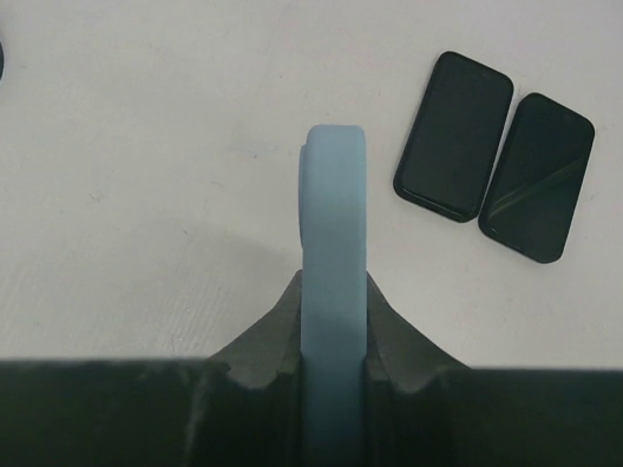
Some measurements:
- which of the spot at pixel (220, 215) and the spot at pixel (552, 100) does the camera see from farther away
- The spot at pixel (552, 100) sits farther back.
- What's the camera's distance to the spot at pixel (577, 323)?
- The camera is 37.0 centimetres from the spot at pixel (577, 323).
- what depth is the spot at pixel (182, 321) at
- Approximately 32.7 centimetres.
